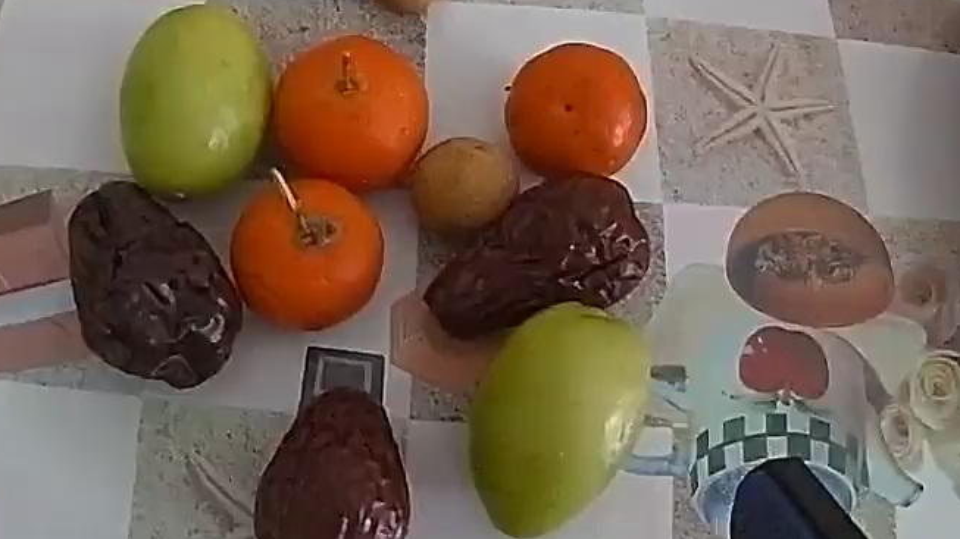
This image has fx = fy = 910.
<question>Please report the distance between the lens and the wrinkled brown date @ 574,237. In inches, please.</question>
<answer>8 in</answer>
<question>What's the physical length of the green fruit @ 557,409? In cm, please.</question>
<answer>5 cm</answer>
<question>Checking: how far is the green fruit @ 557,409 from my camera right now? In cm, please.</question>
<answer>18 cm</answer>
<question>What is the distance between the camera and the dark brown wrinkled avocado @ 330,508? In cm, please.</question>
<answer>18 cm</answer>
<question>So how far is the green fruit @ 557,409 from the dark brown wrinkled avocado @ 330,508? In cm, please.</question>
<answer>5 cm</answer>
